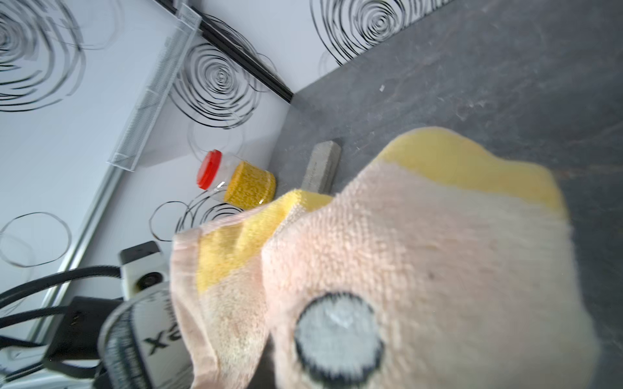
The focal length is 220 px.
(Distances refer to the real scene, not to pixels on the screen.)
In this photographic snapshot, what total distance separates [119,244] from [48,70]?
43.1cm

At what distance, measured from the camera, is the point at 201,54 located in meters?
0.708

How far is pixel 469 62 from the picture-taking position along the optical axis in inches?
12.91

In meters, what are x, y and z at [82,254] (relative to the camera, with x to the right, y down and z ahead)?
(-0.568, 0.145, 0.555)

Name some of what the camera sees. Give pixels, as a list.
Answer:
- bunched peach-and-yellow terry cloth (421, 252)

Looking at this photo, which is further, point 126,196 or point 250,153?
point 250,153

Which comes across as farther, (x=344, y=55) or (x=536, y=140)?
(x=344, y=55)

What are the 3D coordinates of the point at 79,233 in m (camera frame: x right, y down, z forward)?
(-0.576, 0.094, 0.553)

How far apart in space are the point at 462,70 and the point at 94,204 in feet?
2.764

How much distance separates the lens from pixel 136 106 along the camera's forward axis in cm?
59.0

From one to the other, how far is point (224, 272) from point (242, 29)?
0.807m

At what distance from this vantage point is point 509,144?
0.255 meters

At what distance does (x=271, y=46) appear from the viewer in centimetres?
71.9

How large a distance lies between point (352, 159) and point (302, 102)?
0.394 metres

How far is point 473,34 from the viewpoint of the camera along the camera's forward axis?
13.31 inches

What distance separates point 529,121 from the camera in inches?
9.70

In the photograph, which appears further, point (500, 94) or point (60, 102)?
point (60, 102)

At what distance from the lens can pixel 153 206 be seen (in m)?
0.652
